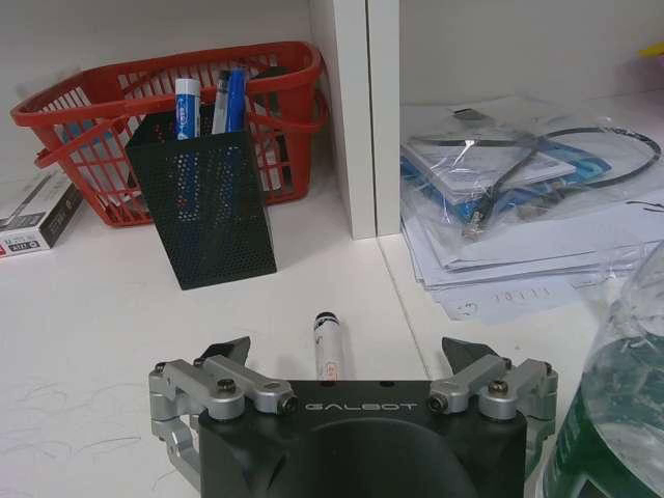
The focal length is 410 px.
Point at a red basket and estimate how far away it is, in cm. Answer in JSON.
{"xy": [84, 115], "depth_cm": 29.3}
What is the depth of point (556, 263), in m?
0.264
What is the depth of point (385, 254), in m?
0.305
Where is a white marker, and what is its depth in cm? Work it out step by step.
Location: (329, 348)
Endpoints: (314, 347), (342, 346)
Apparent size = sqrt((342 - 314)^2 + (347 - 346)^2) = 28 px
Physical size: about 1.5 cm
Depth = focal length * physical size / apparent size = 410 * 1.5 / 28 = 22.0 cm
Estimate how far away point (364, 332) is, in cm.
24.6
